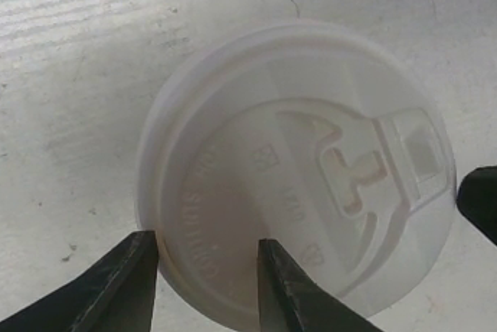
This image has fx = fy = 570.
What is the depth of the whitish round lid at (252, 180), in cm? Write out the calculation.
Actual span ≈ 8.2 cm
Edges: (138, 198), (449, 150)
Apparent span = √((449 - 138)² + (198 - 150)²) = 315 px
Distance = focal length · actual span / apparent span = 570 · 8.2 / 315 = 14.8 cm
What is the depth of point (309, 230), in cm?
15.0
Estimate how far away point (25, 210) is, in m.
0.254
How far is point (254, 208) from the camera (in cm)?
14.6
